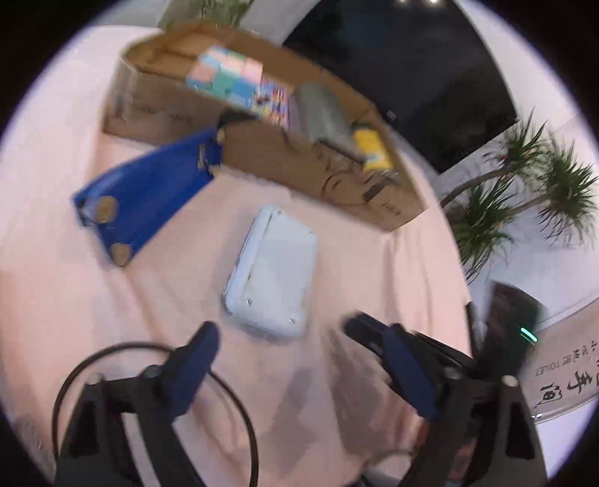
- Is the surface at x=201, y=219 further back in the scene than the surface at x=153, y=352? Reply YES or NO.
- YES
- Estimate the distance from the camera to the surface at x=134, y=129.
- ~16.8 centimetres
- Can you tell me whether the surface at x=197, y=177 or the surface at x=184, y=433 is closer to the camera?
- The surface at x=184, y=433
